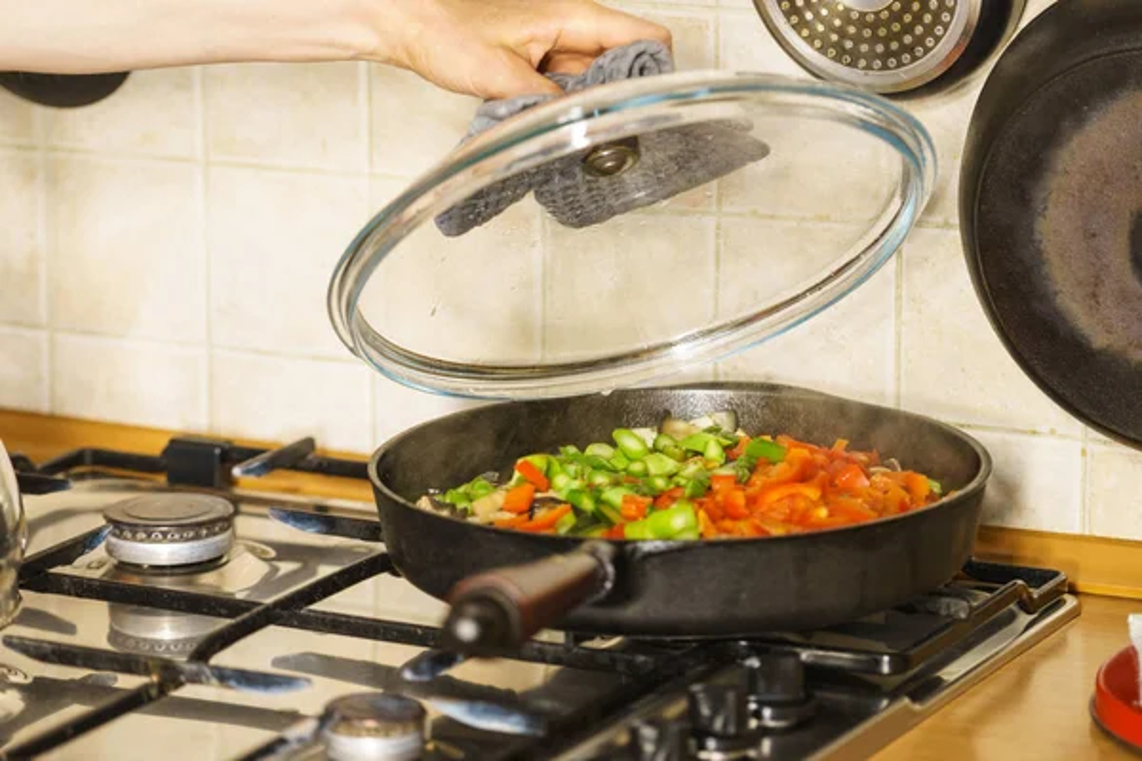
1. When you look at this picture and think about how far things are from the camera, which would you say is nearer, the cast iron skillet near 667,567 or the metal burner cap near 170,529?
the cast iron skillet
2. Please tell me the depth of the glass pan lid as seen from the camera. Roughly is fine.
about 1.3 meters
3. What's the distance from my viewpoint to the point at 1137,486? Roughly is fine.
about 1.4 meters
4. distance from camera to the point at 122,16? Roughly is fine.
about 1.4 meters
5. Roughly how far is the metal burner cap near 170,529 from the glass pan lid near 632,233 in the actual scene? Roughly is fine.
about 0.3 meters
